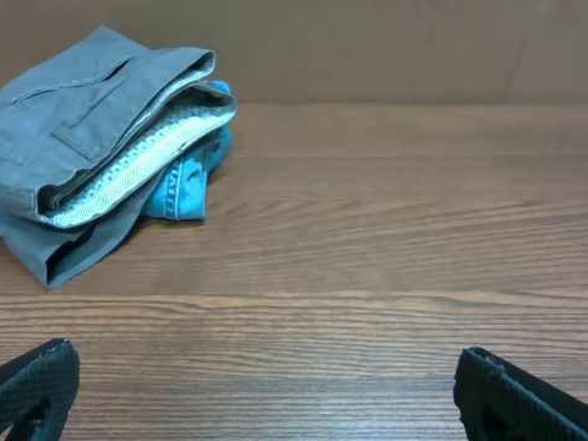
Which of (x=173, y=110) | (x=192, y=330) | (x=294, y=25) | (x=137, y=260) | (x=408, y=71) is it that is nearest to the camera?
(x=192, y=330)

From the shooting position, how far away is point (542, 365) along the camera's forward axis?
0.915 feet

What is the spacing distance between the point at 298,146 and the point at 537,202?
0.891ft

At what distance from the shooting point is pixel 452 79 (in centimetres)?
61.3

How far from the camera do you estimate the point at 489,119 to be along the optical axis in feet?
1.94

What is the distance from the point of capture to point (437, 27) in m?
0.56

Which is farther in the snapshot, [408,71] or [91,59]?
[408,71]

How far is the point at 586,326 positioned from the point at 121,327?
34.4 cm

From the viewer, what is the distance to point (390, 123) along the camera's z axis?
56.8 cm

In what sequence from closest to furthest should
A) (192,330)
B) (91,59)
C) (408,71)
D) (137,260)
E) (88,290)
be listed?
(192,330) < (88,290) < (137,260) < (91,59) < (408,71)

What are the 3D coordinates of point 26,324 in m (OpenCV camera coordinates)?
(-0.196, 0.076, 0.278)

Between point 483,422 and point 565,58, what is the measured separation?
0.70m

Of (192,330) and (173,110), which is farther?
(173,110)

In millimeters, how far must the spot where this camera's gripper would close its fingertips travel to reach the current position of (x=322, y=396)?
177

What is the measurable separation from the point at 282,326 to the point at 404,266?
123 mm

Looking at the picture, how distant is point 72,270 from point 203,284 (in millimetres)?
110

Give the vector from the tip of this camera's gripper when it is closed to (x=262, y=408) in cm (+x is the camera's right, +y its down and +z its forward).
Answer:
(-1.3, 8.2, 14.8)

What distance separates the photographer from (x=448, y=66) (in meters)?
0.60

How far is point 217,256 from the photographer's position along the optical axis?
0.34m

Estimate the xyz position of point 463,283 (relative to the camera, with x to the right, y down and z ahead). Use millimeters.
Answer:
(139, 52, 335)

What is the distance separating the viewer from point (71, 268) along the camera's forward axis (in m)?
0.32

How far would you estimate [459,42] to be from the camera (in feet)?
1.90

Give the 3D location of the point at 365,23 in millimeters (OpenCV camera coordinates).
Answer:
(97, -269, 548)

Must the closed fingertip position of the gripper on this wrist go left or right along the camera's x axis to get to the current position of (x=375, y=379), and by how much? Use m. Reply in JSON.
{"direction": "right", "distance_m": 0.060}

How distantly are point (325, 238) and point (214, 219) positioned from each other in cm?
10.7

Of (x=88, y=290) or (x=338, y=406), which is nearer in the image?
(x=338, y=406)

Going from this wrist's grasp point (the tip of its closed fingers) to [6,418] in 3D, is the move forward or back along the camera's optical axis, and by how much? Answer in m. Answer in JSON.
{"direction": "back", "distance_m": 0.027}
